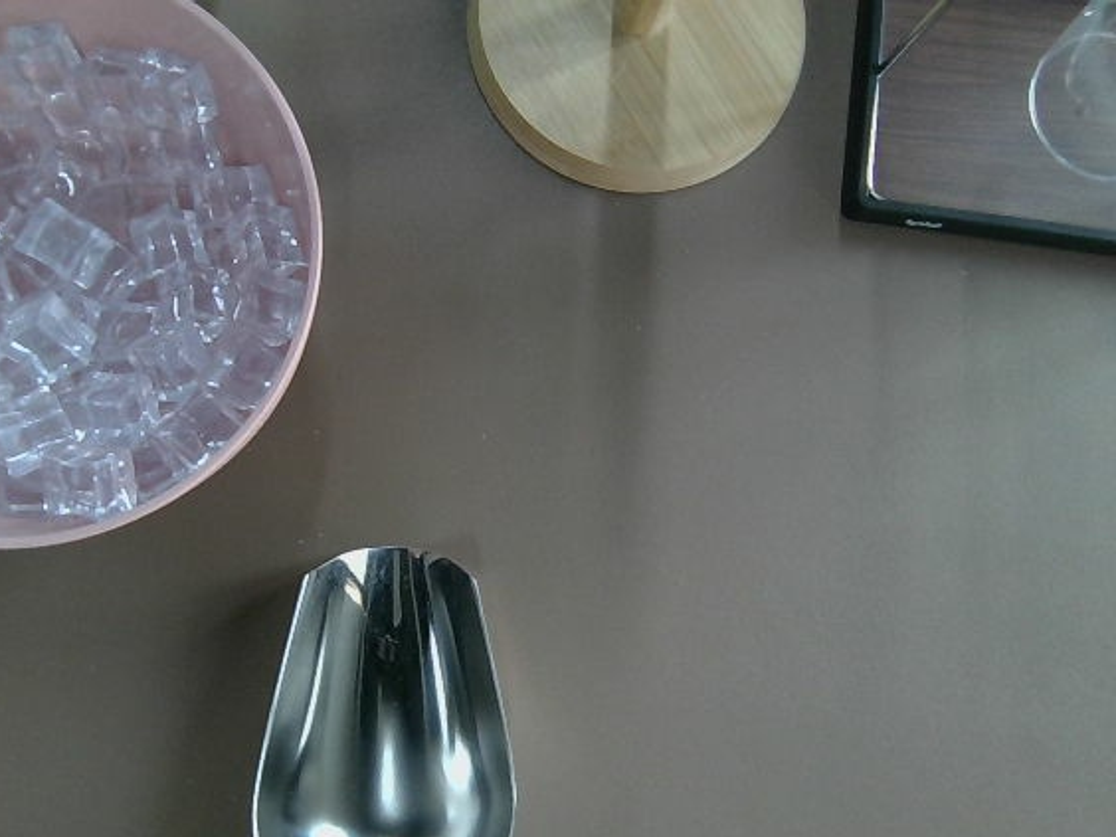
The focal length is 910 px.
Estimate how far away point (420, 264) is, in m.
0.40
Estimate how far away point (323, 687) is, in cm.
35.5
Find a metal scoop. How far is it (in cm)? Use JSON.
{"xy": [384, 786], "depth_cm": 35.2}
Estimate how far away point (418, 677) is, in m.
0.36
